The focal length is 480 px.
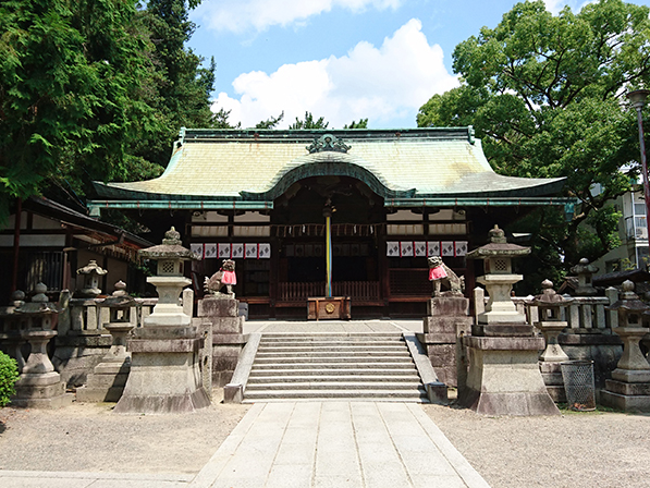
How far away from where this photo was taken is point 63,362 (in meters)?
10.8

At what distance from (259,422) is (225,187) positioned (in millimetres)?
11937

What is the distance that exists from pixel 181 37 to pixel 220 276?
21447mm

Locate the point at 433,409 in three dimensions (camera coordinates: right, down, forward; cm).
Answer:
(193, 291, 847)

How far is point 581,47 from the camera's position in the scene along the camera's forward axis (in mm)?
22542

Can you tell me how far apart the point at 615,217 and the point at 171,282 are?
2113cm

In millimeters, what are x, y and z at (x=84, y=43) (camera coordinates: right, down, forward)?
(-5436, -4541, 10905)

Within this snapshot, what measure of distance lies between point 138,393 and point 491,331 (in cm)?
617

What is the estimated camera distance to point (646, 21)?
22471 millimetres

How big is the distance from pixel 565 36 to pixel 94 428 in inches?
977

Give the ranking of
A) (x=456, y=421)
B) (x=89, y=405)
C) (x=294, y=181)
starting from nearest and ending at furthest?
(x=456, y=421), (x=89, y=405), (x=294, y=181)

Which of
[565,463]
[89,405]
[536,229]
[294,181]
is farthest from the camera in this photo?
[536,229]

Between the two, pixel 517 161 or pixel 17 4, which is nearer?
pixel 17 4

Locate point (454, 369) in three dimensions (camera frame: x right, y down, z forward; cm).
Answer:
(281, 273, 1039)

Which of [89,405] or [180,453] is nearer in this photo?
[180,453]

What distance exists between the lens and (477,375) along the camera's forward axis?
843 cm

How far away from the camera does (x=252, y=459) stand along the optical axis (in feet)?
18.3

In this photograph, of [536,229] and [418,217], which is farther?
[536,229]

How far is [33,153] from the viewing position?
1000 centimetres

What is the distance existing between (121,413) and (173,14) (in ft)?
88.5

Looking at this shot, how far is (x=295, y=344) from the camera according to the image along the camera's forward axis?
37.0 ft

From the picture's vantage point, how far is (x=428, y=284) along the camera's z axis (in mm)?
16877

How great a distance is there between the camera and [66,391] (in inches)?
408
